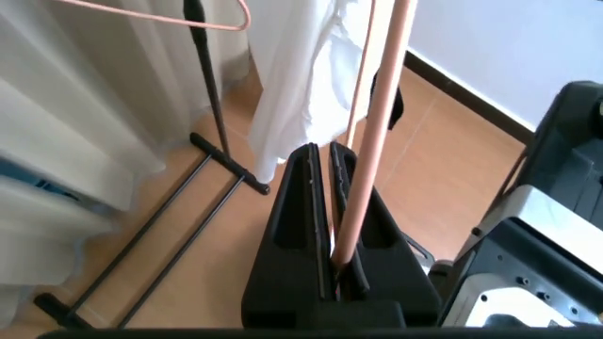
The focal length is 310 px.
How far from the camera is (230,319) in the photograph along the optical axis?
109.7 centimetres

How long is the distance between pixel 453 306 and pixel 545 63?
4.262 ft

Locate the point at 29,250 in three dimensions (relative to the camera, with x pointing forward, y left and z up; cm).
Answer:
(87.2, 76.8, -23.4)

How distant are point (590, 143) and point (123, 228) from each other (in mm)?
1311

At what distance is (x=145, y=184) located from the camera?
1.22m

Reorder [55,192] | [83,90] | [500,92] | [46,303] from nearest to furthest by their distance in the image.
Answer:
[83,90]
[55,192]
[46,303]
[500,92]

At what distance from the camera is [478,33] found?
1264mm

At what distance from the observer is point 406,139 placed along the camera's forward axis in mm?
1427

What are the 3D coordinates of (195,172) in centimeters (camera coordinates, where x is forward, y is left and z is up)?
(125.0, 41.7, -1.6)

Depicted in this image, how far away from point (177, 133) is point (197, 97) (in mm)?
164

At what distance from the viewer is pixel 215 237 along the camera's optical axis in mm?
1188

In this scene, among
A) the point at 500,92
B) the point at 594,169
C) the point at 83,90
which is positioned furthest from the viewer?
the point at 500,92

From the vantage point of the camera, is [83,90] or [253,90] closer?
[83,90]

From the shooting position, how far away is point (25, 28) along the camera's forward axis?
0.50 metres

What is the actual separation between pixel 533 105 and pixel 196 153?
4.922ft

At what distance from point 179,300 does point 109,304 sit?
236mm

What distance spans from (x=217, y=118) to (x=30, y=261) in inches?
26.76

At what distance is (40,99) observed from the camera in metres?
0.65

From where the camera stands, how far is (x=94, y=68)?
752mm

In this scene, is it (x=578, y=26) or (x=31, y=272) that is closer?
(x=31, y=272)

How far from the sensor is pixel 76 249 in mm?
1083

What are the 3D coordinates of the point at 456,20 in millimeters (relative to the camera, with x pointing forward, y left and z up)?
(1275, -658, 619)

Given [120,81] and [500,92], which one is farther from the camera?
[500,92]
